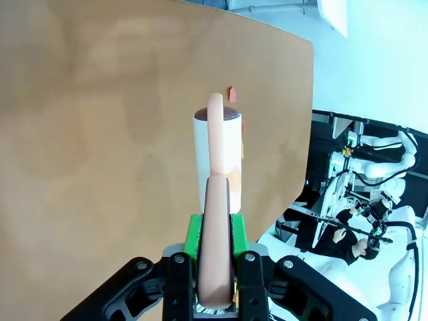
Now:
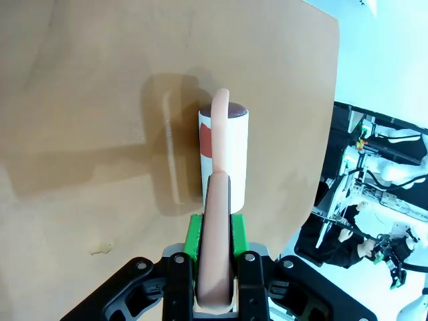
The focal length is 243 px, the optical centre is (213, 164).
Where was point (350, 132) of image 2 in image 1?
[334, 137]
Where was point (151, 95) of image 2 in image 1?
[223, 71]
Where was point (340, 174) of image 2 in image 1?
[329, 176]
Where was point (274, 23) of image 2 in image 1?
[270, 45]
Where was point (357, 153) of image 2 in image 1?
[343, 157]
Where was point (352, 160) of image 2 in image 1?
[338, 163]
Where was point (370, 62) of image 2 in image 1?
[345, 75]
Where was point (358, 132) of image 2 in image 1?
[343, 141]
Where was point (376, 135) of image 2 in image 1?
[362, 144]
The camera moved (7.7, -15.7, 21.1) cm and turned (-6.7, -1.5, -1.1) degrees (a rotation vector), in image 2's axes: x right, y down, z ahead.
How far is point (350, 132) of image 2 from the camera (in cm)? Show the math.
Same point in image 1: (334, 137)
Lens distortion: too large to triangulate
Depth ≈ 131.0 cm
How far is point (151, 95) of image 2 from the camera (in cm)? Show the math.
Same point in image 1: (223, 71)
Lens distortion: too large to triangulate
Depth ≈ 16.8 cm
